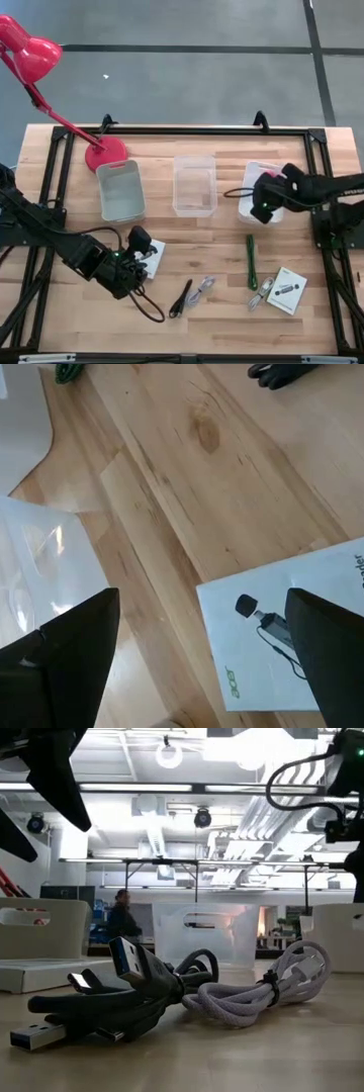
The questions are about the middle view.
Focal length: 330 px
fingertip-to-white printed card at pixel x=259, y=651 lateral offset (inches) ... 1.5 right
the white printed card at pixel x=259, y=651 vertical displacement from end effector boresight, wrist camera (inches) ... 2.8 down
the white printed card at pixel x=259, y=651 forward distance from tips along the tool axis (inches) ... 2.7
